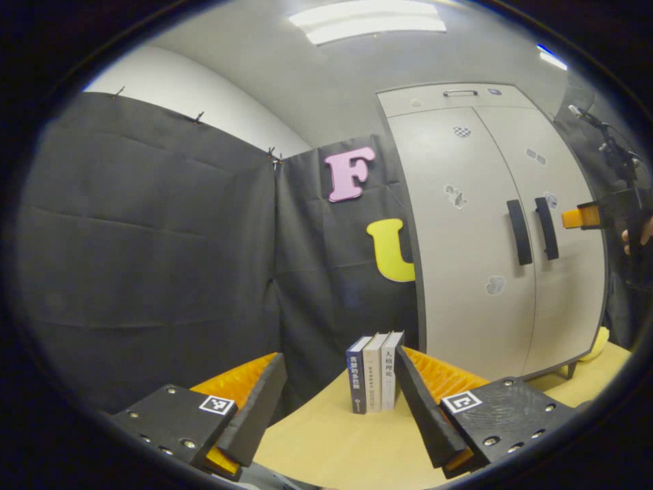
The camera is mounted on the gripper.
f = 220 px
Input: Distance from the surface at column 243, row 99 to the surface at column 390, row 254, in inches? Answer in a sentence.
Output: The Euclidean distance from the surface at column 390, row 254 to the surface at column 243, row 99 measures 77 in.
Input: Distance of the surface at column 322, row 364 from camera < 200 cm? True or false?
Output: true
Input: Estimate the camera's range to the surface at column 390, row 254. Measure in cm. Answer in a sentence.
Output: The distance between the lens and the surface at column 390, row 254 is 95 cm.
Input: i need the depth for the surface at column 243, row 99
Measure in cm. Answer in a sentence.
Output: In this image, the depth of the surface at column 243, row 99 is roughly 146 cm.
